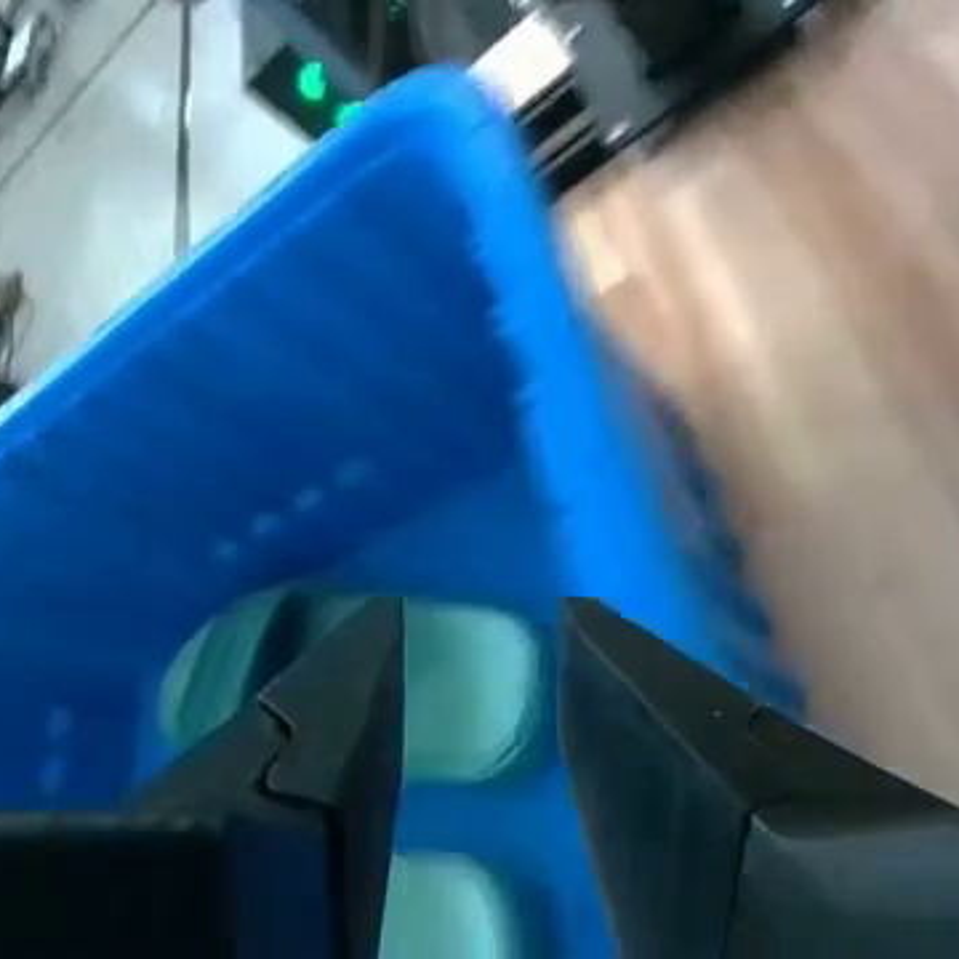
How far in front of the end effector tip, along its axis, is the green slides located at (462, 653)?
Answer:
around 10.1 inches
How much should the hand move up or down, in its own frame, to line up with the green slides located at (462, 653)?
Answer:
6.1 inches down
